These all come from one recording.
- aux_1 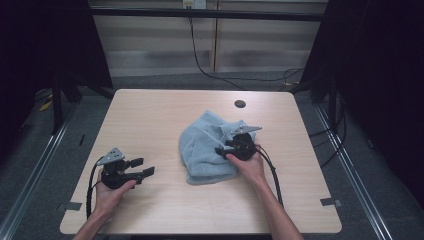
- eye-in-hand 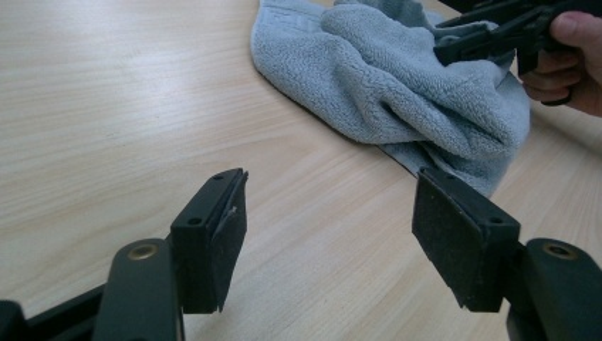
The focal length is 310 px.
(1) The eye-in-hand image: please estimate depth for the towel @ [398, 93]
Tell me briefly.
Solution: It's roughly 20.4 centimetres from the lens.
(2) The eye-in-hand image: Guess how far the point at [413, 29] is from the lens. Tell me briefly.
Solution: It's 26.5 centimetres away.
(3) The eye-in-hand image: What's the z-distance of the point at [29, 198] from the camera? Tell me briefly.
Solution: The depth is 14.4 centimetres.
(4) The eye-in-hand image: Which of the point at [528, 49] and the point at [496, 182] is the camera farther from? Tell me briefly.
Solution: The point at [528, 49] is more distant.
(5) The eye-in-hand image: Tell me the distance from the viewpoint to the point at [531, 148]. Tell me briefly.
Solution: Roughly 29.0 centimetres.
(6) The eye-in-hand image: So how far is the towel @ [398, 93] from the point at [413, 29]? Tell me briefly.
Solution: Estimated: 9.9 centimetres.
